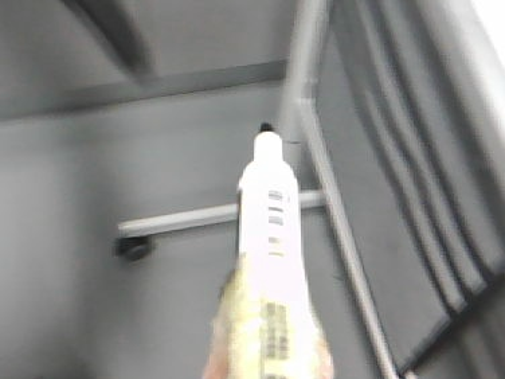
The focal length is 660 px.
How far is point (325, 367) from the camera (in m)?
0.127
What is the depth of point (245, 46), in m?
1.282
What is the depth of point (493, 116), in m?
0.391
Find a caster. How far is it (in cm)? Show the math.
Location: (132, 249)
Edge pixels: (114, 249), (151, 249)
Apparent span = 151 − 114 = 37 px
Real span ≈ 6.5 cm
Distance = focal length × real span ÷ apparent span = 660 × 6.5 ÷ 37 = 115.9 cm
